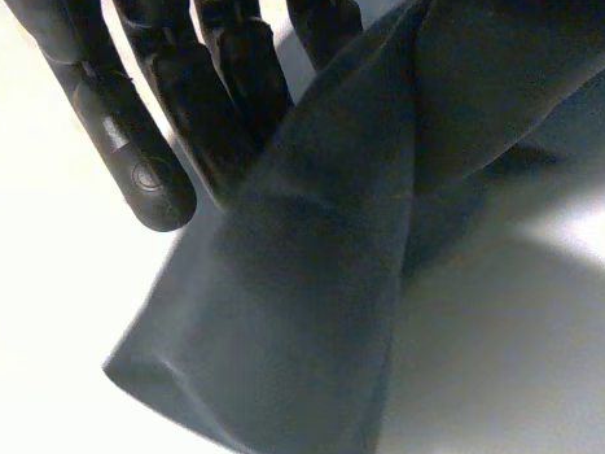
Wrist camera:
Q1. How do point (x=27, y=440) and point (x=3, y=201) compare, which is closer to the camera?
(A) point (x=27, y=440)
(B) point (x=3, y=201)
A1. (A) point (x=27, y=440)

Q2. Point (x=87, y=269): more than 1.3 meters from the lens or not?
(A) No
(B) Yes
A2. (A) No

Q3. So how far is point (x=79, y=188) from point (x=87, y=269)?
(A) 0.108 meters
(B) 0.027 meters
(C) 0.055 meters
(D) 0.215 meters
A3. (A) 0.108 meters

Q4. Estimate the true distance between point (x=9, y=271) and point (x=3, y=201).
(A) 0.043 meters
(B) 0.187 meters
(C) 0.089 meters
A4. (C) 0.089 meters

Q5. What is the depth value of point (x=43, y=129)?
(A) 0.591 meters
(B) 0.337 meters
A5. (A) 0.591 meters

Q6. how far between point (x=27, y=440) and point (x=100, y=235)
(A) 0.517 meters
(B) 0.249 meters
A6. (B) 0.249 meters

